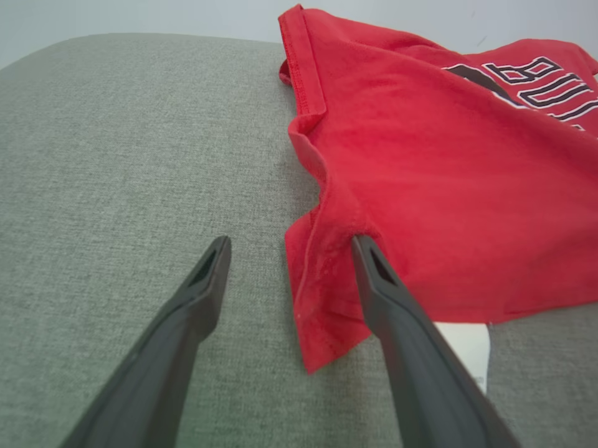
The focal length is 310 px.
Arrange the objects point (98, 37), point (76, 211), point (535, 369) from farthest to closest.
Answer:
1. point (98, 37)
2. point (76, 211)
3. point (535, 369)

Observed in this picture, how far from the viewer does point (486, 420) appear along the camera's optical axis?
52 millimetres

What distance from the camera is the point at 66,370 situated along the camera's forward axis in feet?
0.325

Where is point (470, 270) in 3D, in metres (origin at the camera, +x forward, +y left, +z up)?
(0.134, -0.076, -0.021)

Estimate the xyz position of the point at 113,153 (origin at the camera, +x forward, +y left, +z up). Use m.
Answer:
(0.167, 0.105, 0.040)

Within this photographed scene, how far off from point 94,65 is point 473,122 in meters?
0.303

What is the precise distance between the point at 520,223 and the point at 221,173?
0.154m

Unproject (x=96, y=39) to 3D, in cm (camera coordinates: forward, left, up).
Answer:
(32.2, 22.4, 20.5)

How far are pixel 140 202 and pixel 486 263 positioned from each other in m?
0.164

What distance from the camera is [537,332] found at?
4.89 inches

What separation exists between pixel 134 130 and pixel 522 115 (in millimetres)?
238

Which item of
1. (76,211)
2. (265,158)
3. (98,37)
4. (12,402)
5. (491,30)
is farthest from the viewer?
(491,30)

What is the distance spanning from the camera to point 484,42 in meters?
0.508

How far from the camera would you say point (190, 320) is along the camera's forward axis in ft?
0.245

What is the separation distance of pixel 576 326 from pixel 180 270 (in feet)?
0.567

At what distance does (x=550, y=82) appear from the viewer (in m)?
0.254

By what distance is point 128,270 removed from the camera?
4.83 inches

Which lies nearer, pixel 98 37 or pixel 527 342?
pixel 527 342

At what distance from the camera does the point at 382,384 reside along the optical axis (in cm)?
10.7

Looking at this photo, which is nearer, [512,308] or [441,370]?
[441,370]

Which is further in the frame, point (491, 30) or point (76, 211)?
point (491, 30)

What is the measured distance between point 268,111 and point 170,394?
0.604ft

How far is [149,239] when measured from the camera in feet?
0.437
